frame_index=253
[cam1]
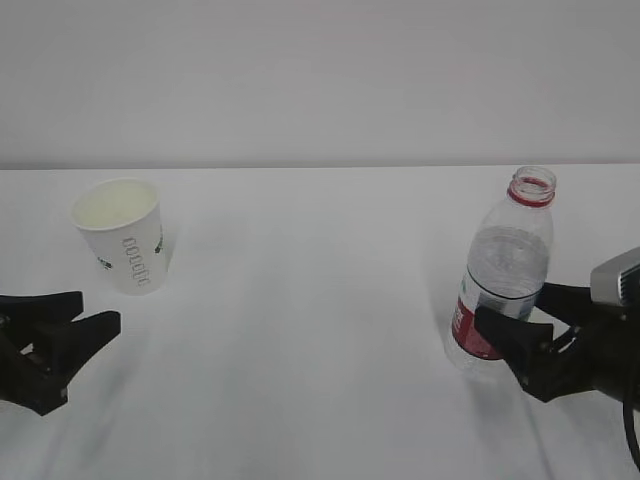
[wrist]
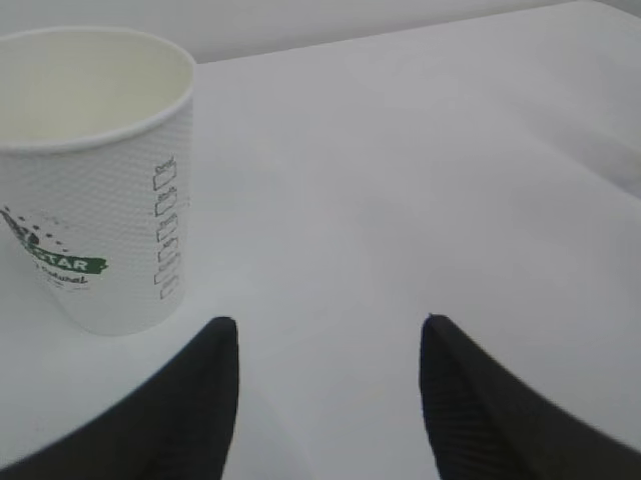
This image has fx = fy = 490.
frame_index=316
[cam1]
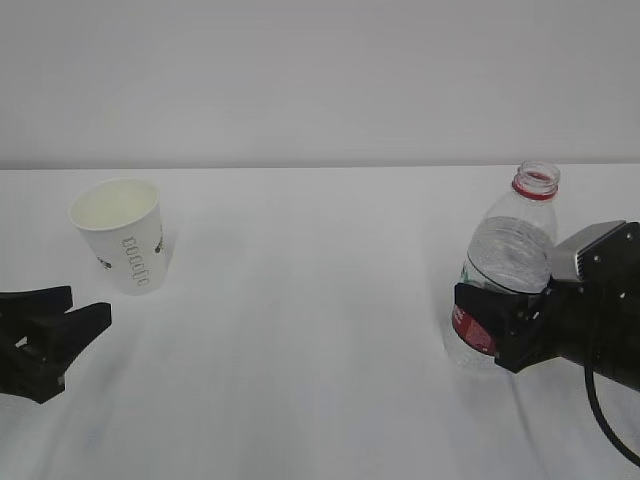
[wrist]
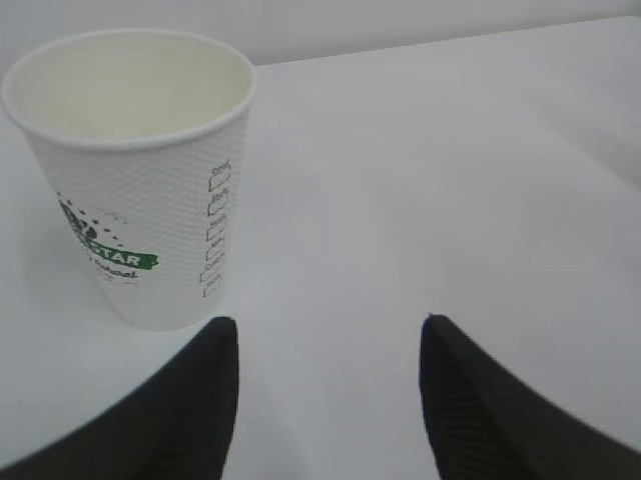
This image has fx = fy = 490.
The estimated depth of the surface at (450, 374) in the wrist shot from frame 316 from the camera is 93 mm.
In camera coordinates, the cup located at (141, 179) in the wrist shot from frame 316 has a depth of 160 mm.
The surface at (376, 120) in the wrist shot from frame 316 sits 394 mm from the camera.
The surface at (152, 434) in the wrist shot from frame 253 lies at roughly 71 mm from the camera.
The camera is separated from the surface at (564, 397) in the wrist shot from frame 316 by 227 mm.
